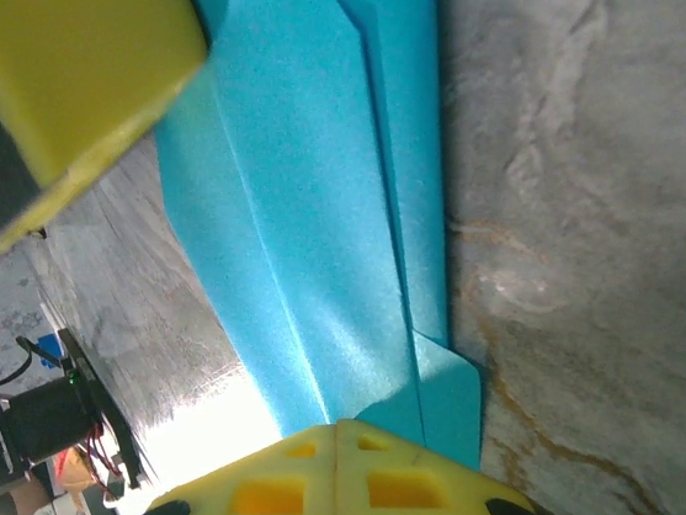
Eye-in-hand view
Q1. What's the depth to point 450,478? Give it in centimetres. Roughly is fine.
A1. 7

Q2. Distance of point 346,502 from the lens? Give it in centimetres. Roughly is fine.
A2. 6

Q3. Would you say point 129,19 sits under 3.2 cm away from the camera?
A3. no

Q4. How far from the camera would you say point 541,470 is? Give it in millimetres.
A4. 61

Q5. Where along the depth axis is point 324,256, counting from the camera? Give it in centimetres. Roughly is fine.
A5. 8

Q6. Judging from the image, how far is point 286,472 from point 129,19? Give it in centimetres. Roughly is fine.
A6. 8

